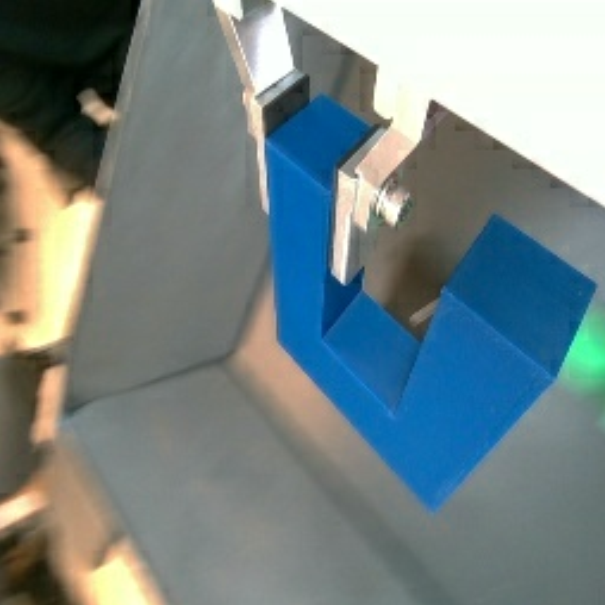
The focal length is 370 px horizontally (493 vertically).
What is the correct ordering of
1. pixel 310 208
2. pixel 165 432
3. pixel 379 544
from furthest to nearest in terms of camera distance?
pixel 165 432, pixel 379 544, pixel 310 208

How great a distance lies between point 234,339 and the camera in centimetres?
53.2

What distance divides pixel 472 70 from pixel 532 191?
1.138 feet

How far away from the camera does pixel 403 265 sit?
0.41m

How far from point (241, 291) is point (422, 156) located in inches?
10.14

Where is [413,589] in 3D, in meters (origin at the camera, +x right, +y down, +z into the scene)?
(0.126, 0.245, 0.422)

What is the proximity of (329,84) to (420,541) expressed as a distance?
16.19 inches

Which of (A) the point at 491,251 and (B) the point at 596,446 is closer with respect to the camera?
(A) the point at 491,251

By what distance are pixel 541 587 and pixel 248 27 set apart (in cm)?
44.5

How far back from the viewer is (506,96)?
67mm

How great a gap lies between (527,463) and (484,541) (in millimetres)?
78

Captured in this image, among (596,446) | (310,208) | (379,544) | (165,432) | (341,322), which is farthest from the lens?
(165,432)

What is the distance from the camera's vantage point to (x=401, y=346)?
6.68 inches

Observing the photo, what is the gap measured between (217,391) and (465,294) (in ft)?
1.53

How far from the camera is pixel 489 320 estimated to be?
0.10m

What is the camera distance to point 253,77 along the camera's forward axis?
0.12 metres

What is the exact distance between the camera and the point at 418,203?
406mm

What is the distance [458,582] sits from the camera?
399 millimetres

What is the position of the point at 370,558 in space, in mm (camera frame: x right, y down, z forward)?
(80, 227, 438)

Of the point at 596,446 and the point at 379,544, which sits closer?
the point at 596,446

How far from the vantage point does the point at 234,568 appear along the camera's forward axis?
0.41m

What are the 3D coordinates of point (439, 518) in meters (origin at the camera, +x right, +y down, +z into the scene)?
(0.149, 0.177, 0.406)
